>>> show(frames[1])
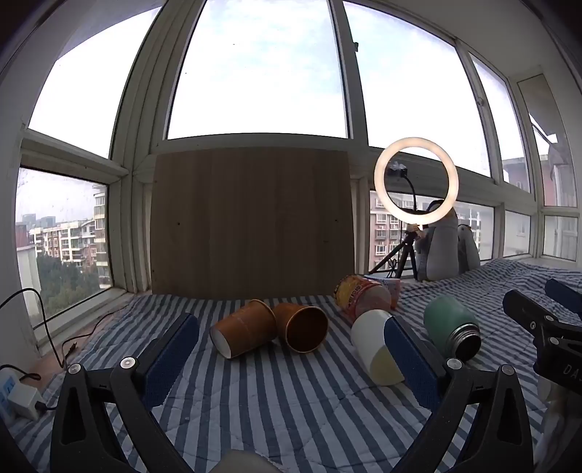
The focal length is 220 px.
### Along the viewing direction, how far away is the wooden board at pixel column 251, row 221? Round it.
55 centimeters

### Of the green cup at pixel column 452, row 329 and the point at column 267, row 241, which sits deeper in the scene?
The point at column 267, row 241

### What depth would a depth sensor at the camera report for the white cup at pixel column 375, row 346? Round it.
22 centimeters

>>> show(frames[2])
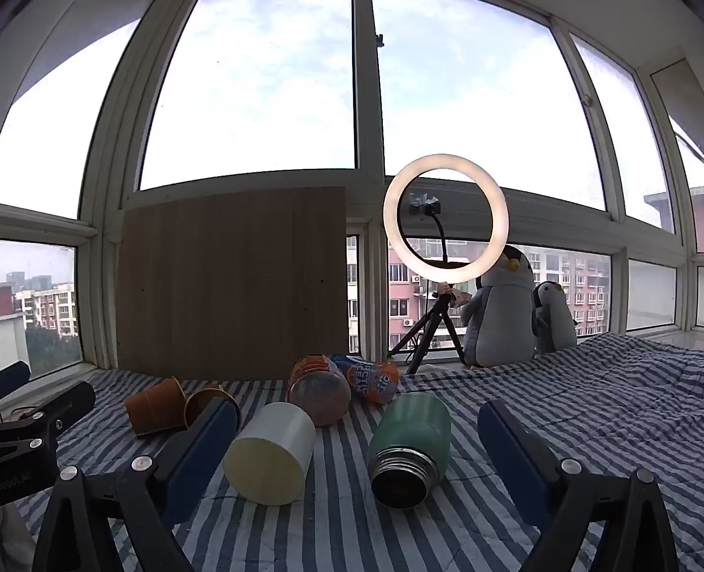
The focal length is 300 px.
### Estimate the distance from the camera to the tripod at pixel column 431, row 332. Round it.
60 centimeters

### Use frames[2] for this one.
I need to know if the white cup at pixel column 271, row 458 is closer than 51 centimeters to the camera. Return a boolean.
True

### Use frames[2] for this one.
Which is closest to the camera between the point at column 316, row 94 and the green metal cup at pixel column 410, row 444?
The green metal cup at pixel column 410, row 444

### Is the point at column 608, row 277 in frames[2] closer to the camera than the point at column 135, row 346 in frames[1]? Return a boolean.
False

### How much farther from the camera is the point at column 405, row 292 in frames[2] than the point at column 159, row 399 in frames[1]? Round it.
66 centimeters

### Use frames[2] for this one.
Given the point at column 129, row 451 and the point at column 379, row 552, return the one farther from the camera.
The point at column 129, row 451

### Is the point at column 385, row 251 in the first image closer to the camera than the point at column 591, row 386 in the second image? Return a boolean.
False

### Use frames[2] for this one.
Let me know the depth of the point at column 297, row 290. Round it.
60 centimeters

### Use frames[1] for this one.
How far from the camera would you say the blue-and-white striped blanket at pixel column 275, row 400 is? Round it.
21 centimeters

